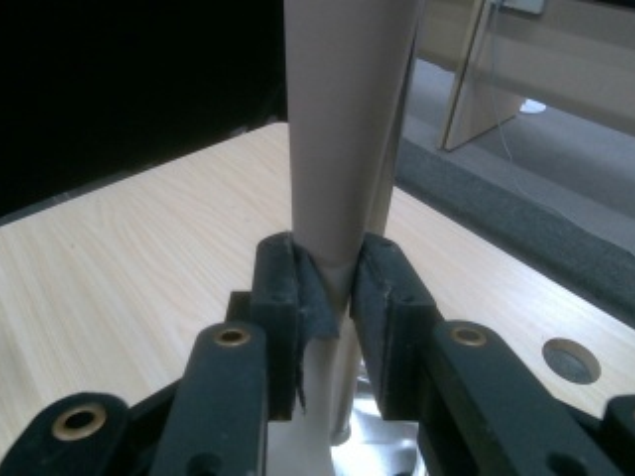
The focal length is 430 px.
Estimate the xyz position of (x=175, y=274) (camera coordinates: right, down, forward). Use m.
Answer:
(-0.156, 0.040, 0.462)

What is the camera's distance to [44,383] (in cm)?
36.4

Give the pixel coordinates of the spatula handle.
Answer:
(340,129)

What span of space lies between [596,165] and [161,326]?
2032mm

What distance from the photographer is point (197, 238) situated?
504mm

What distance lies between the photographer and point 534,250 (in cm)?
151.8

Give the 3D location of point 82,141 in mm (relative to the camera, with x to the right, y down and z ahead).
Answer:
(-345, -142, 606)

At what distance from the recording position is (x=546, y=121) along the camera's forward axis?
215.7cm

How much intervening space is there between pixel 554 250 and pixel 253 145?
1.261 m

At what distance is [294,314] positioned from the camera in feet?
0.244

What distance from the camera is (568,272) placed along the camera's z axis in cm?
145.4

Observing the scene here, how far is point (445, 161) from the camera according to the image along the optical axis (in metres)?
1.871

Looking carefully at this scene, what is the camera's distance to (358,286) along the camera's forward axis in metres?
0.095

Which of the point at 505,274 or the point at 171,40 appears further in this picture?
the point at 171,40

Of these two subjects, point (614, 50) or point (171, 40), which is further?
point (614, 50)

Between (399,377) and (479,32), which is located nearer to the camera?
(399,377)

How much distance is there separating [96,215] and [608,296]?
4.833ft

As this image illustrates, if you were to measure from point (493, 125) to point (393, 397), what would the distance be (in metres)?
2.186
